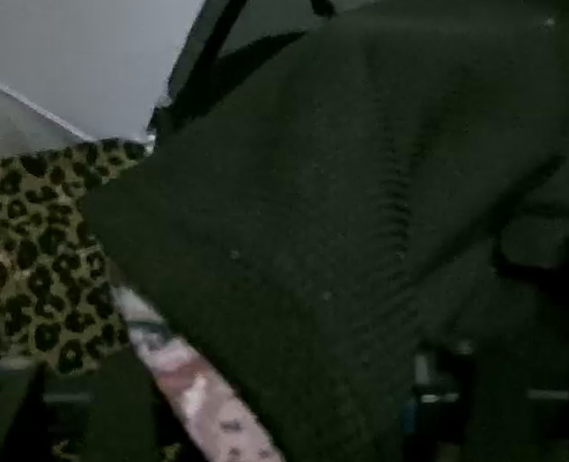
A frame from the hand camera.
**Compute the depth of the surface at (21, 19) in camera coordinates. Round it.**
About 48cm.

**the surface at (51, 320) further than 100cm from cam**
No.

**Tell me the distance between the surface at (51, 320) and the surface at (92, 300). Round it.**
About 4cm.

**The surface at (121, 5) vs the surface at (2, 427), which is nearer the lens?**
The surface at (2, 427).

